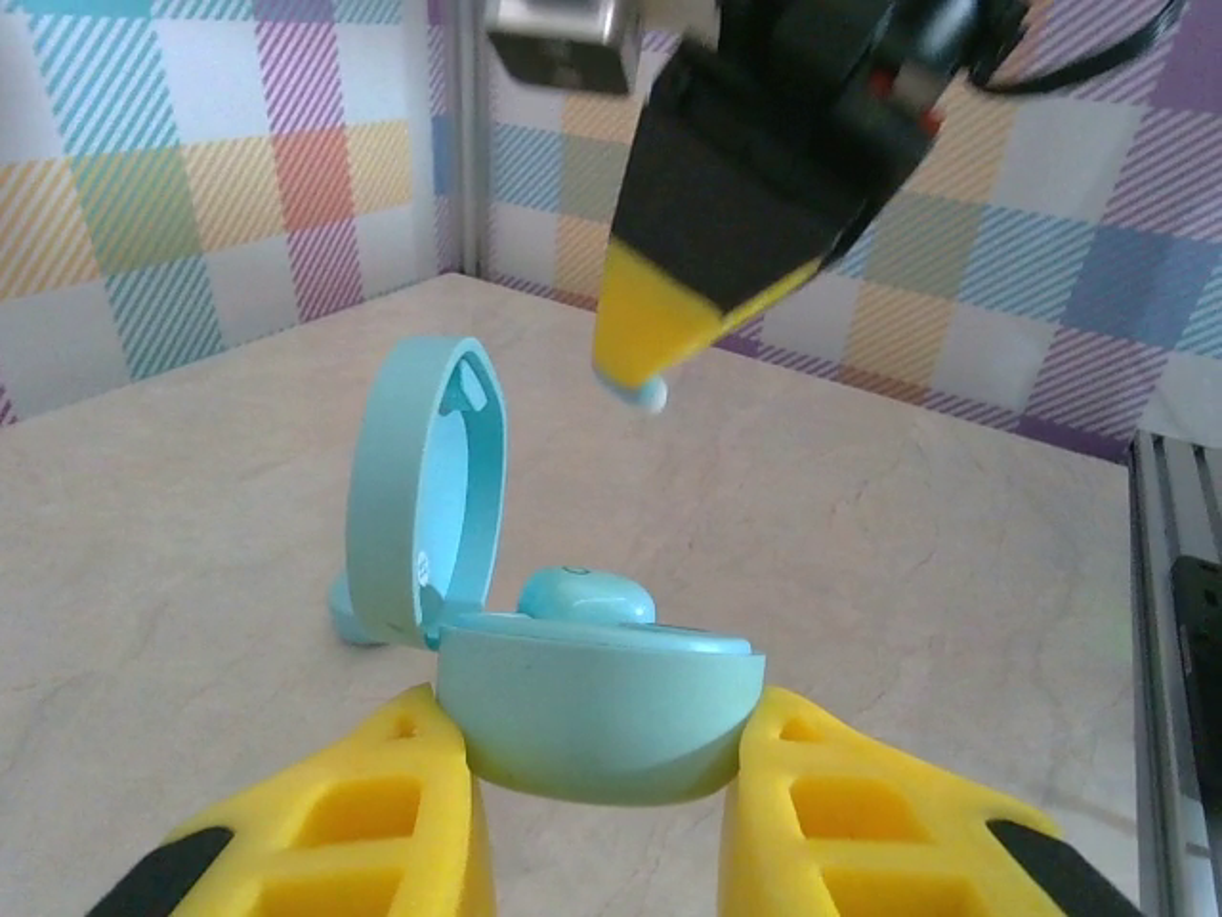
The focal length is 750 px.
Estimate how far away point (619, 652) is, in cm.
7.3
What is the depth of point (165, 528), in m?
0.444
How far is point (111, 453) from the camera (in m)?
0.509
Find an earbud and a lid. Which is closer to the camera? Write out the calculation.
Earbud: pixel (562, 593), depth ≈ 10.2 cm
Lid: pixel (405, 533), depth ≈ 8.1 cm
Comparison: 8.1 < 10.2
Closer: lid
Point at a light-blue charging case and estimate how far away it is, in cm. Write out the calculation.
Pixel: (583, 711)
Edges: (359, 433), (689, 797)
Span in the image = sqrt((689 - 359)^2 + (797 - 433)^2) = 491 px
Physical span ≈ 5.2 cm
Depth = focal length * physical span / span in the image = 750 * 5.2 / 491 = 7.9 cm
